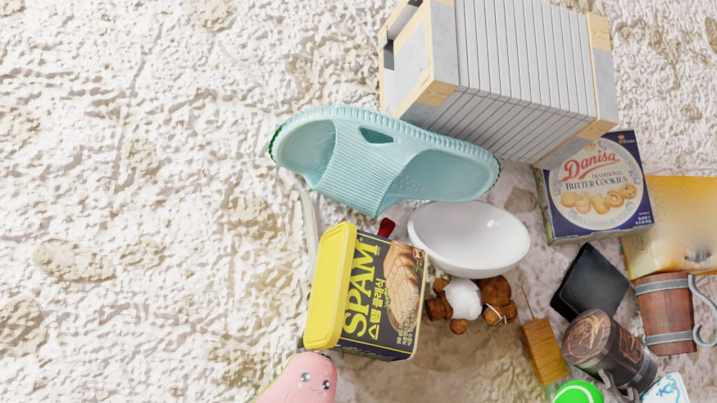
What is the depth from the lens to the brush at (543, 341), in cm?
98.0
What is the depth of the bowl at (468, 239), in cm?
91.6
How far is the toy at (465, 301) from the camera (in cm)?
91.8
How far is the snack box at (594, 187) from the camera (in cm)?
103.8
